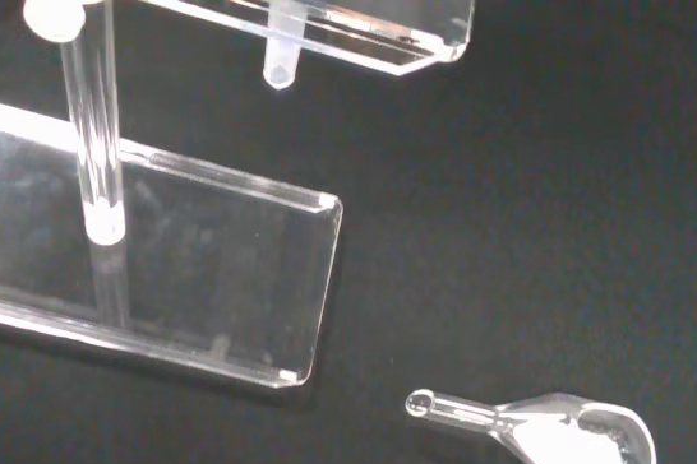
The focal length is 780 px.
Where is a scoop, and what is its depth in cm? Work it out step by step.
Pixel: (584, 442)
Opposite edges: (406, 401), (655, 459)
Apparent size = sqrt((655 - 406)**2 + (459 - 401)**2) = 256 px
Real size ~ 10.6 cm
Distance = focal length * real size / apparent size = 780 * 10.6 / 256 = 32.3 cm
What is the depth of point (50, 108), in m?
0.37
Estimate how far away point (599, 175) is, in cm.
41.2
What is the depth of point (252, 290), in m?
0.34
